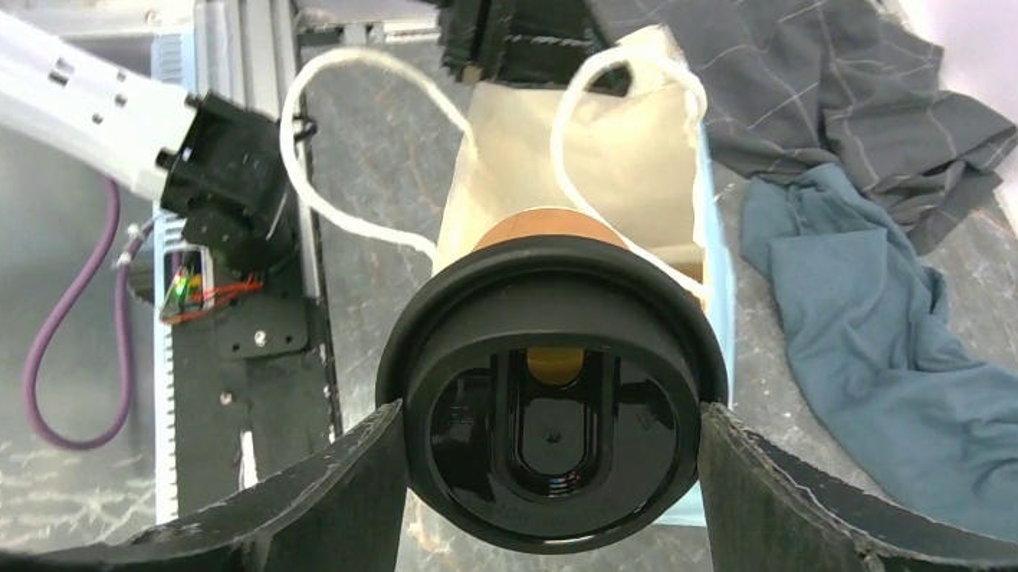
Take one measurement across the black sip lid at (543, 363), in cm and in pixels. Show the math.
Physical size ≈ 8.1 cm
Endpoints: (495, 244), (616, 541)
Size in pixels = √((616 - 495)² + (541 - 244)²) = 321 px
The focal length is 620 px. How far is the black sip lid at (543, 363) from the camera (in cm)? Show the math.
Depth = focal length · physical size / size in pixels = 620 · 8.1 / 321 = 15.6 cm
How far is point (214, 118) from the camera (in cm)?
40.6
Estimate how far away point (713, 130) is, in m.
0.616
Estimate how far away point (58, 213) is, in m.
0.517
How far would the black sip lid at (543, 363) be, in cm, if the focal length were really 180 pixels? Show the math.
Depth = focal length · physical size / size in pixels = 180 · 8.1 / 321 = 4.5 cm
